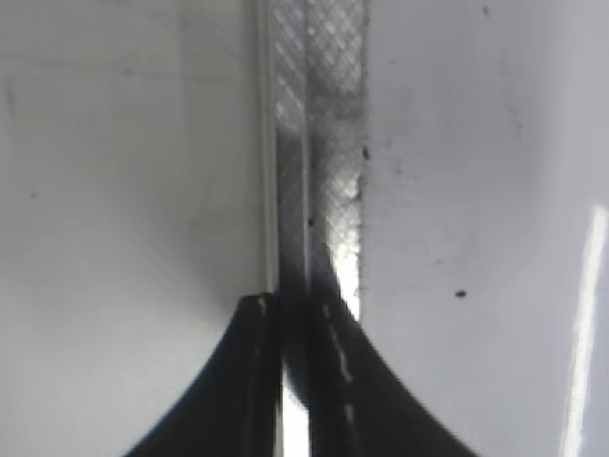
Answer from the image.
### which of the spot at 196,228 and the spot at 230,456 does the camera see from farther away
The spot at 196,228.

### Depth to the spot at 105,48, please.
10.8 cm.

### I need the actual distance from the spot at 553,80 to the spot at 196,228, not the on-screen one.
7.2 cm.

